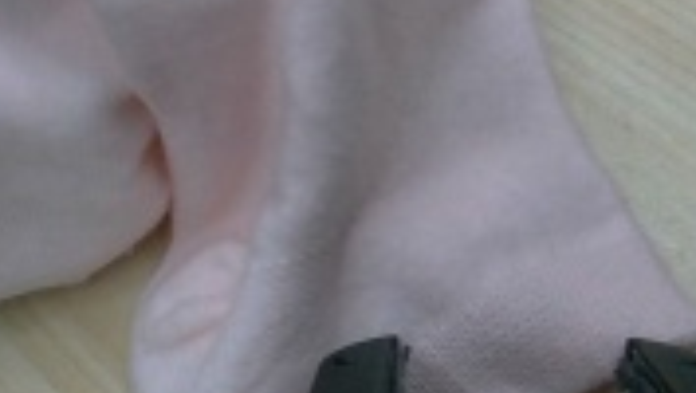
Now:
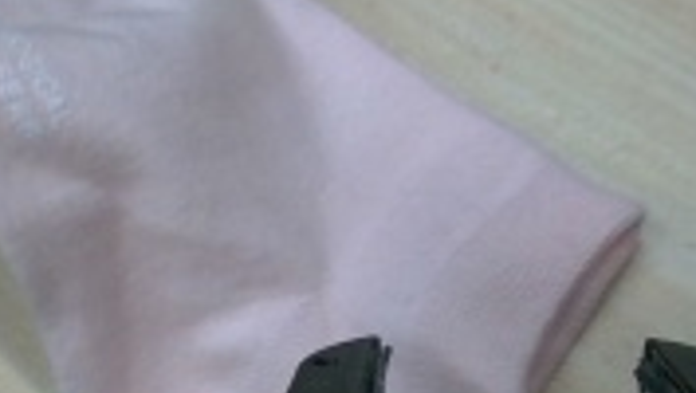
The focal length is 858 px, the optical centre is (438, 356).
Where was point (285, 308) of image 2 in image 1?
out of view
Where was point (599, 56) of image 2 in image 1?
out of view
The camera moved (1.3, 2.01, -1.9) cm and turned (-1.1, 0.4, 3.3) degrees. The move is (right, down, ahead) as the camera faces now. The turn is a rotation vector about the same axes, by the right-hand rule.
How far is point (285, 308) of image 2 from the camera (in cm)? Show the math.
Same point in image 1: out of view, so can't triangulate
Depth ≈ 12.0 cm
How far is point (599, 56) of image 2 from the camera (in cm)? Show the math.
Same point in image 1: out of view, so can't triangulate
Depth ≈ 14.4 cm
